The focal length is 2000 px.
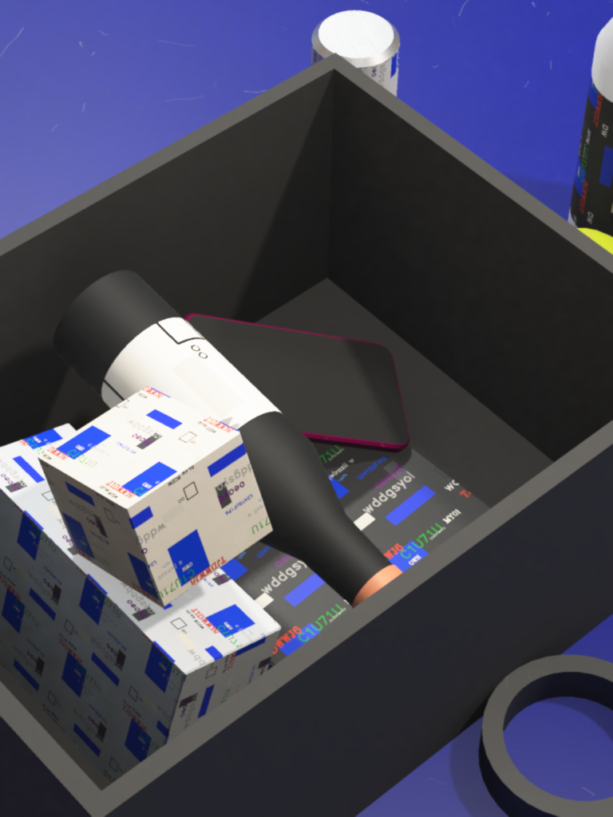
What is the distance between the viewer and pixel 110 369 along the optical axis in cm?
102.2

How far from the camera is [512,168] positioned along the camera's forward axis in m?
1.324

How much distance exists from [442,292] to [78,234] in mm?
224

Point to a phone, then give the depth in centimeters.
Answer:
(317, 380), 112.1 centimeters

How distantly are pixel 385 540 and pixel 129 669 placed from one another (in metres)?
0.202

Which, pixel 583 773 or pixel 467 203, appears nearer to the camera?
pixel 583 773

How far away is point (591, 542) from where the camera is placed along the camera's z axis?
1.005 metres

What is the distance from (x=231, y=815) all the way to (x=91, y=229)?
0.331m

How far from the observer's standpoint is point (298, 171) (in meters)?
1.160

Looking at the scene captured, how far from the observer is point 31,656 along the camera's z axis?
1.014m

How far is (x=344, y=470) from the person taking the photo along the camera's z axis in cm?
113.2

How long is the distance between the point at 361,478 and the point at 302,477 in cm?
14.6

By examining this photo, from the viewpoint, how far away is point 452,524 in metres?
1.108

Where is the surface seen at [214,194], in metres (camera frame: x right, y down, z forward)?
(-0.051, -0.119, 1.118)

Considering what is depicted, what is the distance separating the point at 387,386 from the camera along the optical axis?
1.149 metres

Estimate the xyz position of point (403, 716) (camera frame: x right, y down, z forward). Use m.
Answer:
(0.047, 0.150, 0.972)

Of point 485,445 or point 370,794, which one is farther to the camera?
point 485,445

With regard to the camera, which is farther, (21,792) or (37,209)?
(37,209)
